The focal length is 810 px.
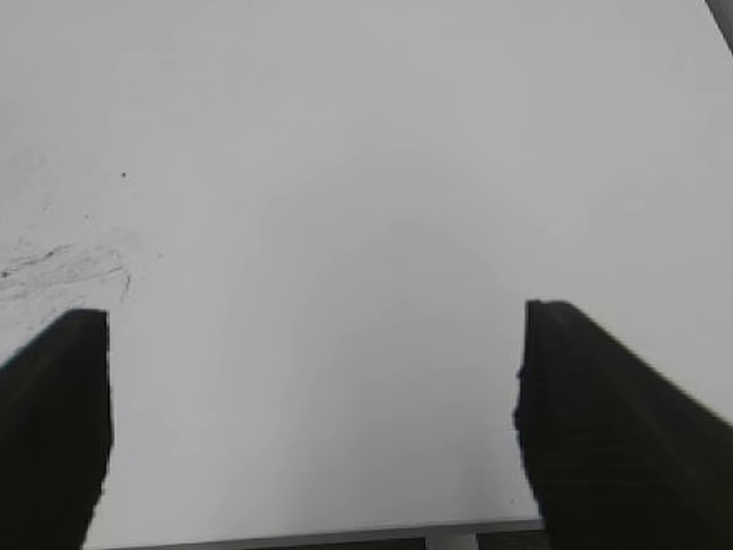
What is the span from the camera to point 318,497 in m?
0.34

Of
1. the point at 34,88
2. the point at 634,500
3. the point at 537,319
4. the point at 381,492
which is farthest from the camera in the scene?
the point at 34,88

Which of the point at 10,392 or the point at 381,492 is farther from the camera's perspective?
the point at 381,492

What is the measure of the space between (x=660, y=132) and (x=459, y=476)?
8.59 inches

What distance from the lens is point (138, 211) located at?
1.348 feet

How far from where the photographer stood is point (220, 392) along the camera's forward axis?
36.4cm

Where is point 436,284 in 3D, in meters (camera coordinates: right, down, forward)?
(0.033, 0.005, 0.392)

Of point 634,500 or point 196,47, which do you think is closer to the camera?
point 634,500

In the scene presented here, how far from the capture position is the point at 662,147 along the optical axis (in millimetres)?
435

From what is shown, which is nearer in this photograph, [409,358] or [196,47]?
[409,358]

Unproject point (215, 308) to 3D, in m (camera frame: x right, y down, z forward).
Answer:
(-0.071, 0.016, 0.384)

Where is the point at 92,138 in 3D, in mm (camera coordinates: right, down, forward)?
(-150, -74, 435)

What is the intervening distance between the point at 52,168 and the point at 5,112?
0.05 m

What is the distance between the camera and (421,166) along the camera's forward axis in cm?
42.7

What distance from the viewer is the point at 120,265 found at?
39.5 cm

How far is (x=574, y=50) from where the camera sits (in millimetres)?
469

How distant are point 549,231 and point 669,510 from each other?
33.8 centimetres

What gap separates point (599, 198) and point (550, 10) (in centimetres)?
13.8

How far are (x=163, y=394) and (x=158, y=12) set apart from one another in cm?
24.8

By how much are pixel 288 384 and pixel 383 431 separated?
4.6cm

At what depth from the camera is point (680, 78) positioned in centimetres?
45.9

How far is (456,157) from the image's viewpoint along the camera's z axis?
0.43m

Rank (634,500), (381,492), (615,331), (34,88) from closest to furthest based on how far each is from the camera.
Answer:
1. (634,500)
2. (381,492)
3. (615,331)
4. (34,88)
